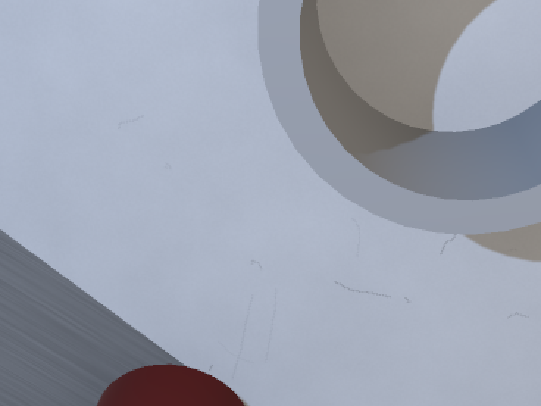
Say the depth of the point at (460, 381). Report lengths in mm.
I'd say 260 mm.

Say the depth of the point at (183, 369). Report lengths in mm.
I'd say 268 mm.

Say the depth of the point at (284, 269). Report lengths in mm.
I'd say 250 mm.

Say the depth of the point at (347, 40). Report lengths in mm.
I'd say 217 mm.

